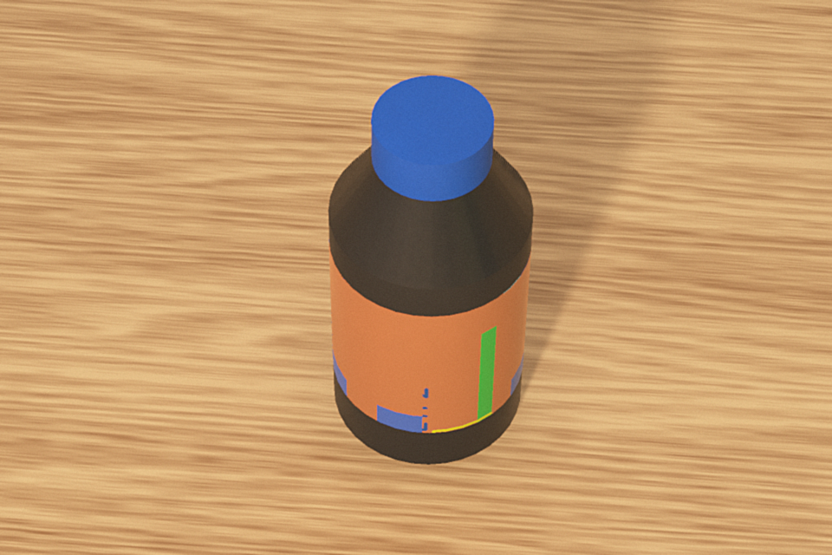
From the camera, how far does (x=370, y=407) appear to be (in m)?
0.615

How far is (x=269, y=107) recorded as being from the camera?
71.2 cm

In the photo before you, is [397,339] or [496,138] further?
[496,138]

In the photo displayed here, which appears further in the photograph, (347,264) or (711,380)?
(711,380)

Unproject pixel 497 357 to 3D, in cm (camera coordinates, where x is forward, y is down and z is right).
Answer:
(60.1, 2.1, 2.1)

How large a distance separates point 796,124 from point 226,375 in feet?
0.646

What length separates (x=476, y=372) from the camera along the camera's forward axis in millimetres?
600

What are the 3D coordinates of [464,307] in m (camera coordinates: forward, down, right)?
(0.577, 0.007, 0.012)

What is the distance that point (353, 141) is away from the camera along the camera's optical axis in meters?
0.703

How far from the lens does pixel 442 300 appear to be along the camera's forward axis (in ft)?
1.878

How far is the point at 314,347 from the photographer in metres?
0.653

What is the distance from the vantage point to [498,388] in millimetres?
614

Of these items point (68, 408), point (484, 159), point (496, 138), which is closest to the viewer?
point (484, 159)

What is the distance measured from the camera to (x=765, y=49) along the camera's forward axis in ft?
2.394

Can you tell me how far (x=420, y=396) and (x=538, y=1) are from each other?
7.42 inches

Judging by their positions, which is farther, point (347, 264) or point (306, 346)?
point (306, 346)

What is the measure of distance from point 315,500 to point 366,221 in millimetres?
90

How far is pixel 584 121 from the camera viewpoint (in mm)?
709

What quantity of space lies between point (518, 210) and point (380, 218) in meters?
0.036

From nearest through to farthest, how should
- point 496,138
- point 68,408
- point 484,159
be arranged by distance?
point 484,159 → point 68,408 → point 496,138

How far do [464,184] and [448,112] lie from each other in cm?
1.8

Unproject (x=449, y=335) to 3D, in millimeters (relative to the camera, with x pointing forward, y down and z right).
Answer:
(584, 15, 8)

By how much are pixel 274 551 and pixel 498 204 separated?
0.375ft
